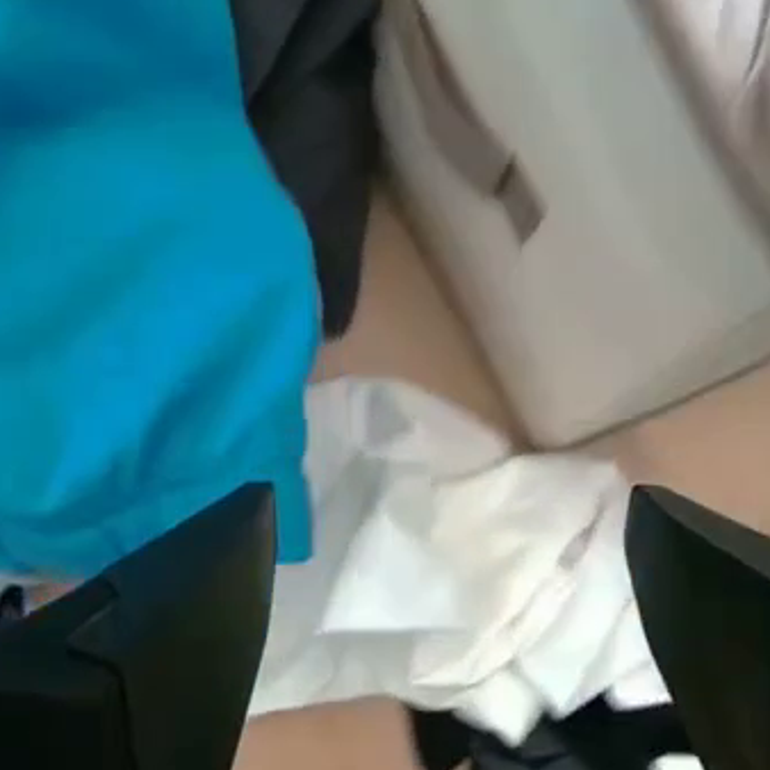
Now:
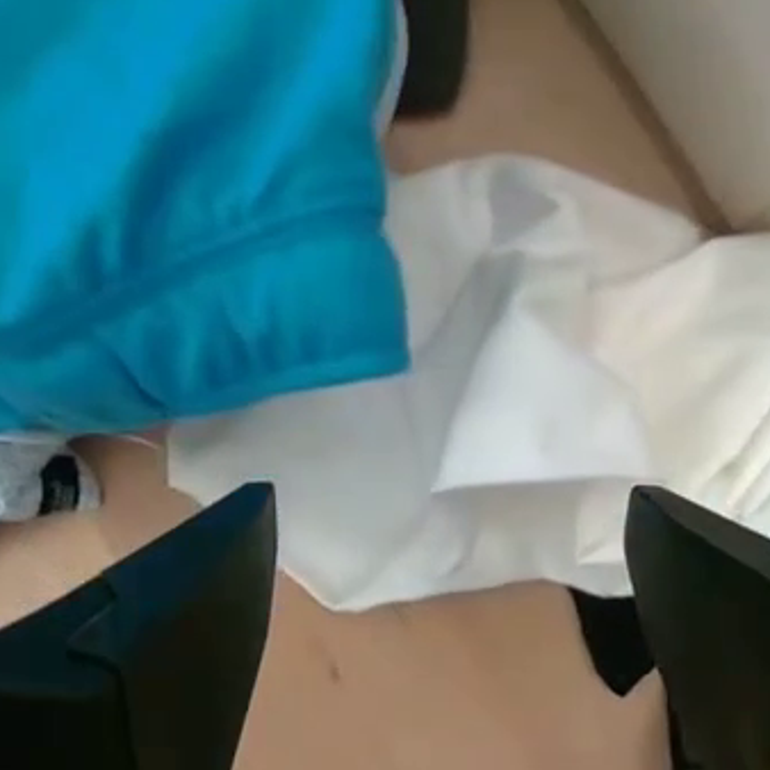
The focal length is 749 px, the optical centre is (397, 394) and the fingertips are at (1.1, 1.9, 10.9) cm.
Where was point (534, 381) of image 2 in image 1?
[391, 556]
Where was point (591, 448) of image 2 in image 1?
[425, 606]
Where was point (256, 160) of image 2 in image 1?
[228, 419]
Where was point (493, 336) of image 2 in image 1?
[366, 521]
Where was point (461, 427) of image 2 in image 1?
[340, 586]
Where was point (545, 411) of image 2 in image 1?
[397, 577]
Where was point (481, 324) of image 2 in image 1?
[357, 510]
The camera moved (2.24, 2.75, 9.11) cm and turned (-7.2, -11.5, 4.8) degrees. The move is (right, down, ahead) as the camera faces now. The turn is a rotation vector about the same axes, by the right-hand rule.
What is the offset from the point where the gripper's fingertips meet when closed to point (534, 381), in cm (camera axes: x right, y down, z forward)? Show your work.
In image 1: (391, 556)
Lens distortion: small
With the camera's turn undone = (391, 556) rotated by (7.2, 11.5, -4.8) degrees = (552, 455)
Shift in y = 455 - 381 = 74 px
Pixels from centre = 455 - 394 = 61 px
Depth = (focal length × move down - pixels from centre × move ahead) / shift = (749 × 2.75 - 61 × 9.11) / 74 = (2059.75 - 555.71) / 74 = 1504.04 / 74 = 20.3 cm
Right of the camera = (x - centre x) × depth / focal length = (534 - 397) × 20.3 / 749 = 3.7 cm
Down from the camera = (y - centre y) × depth / focal length = (381 - 394) × 20.3 / 749 = -0.4 cm
Offset = (right, down, depth) - fingertips = (3.7, -0.4, 20.3) - (1.1, 1.9, 10.9) = (2.6, -2.3, 9.4) cm
Is that point where the fingertips would close? no
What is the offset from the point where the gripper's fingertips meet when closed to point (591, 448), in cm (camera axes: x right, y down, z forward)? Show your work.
In image 1: (425, 606)
Lens distortion: small
With the camera's turn undone = (425, 606) rotated by (7.2, 11.5, -4.8) degrees = (590, 503)
Shift in y = 503 - 448 = 55 px
Pixels from centre = 503 - 394 = 109 px
Depth = (focal length × move down - pixels from centre × move ahead) / shift = (749 × 2.75 - 109 × 9.11) / 55 = (2059.75 - 992.99) / 55 = 1066.76 / 55 = 19.4 cm
Right of the camera = (x - centre x) × depth / focal length = (591 - 397) × 19.4 / 749 = 5.0 cm
Down from the camera = (y - centre y) × depth / focal length = (448 - 394) × 19.4 / 749 = 1.4 cm
Offset = (right, down, depth) - fingertips = (5.0, 1.4, 19.4) - (1.1, 1.9, 10.9) = (3.9, -0.5, 8.5) cm
Is that point where the fingertips would close? no
